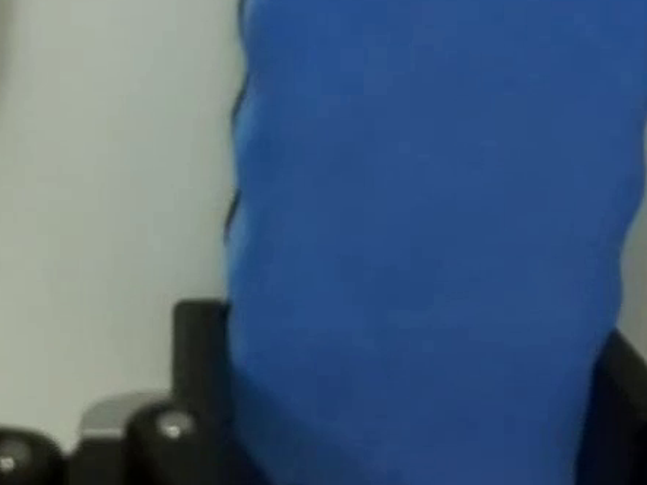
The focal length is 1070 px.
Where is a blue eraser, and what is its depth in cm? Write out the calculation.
Pixel: (454, 114)
Endpoints: (239, 107), (644, 137)
Apparent size = √((644 - 239)² + (137 - 107)²) = 406 px
Real size ≈ 5.2 cm
Depth = focal length × real size / apparent size = 1070 × 5.2 / 406 = 13.7 cm
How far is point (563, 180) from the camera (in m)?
0.139
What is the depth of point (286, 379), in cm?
15.0
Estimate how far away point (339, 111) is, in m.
0.138
